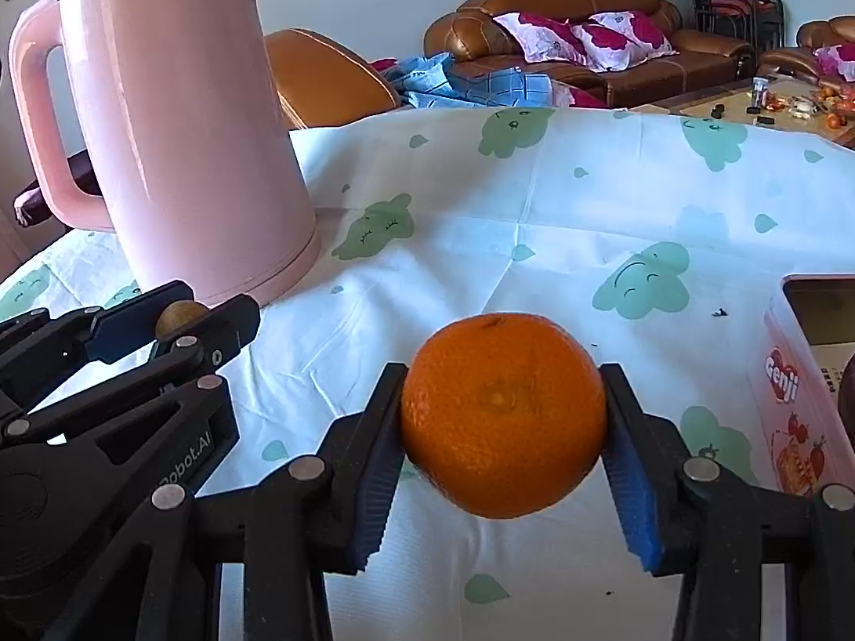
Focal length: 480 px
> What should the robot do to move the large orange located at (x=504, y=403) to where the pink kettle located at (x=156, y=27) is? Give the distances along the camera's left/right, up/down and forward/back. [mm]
left by 174 / up by 142 / forward by 90
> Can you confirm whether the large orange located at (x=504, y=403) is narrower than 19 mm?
No.
